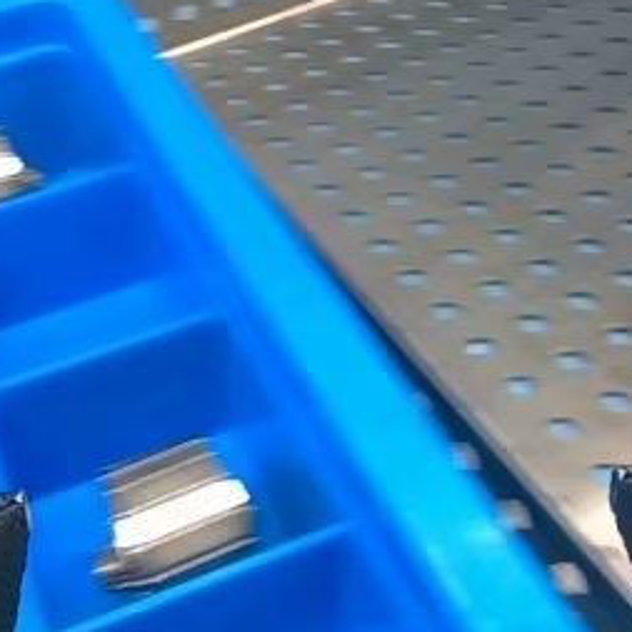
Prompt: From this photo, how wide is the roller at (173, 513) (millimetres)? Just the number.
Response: 23

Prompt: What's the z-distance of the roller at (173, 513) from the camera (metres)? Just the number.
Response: 0.160

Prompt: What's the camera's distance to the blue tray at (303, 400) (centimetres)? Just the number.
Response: 15.8

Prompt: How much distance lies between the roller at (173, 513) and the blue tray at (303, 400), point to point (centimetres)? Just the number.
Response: 2.8

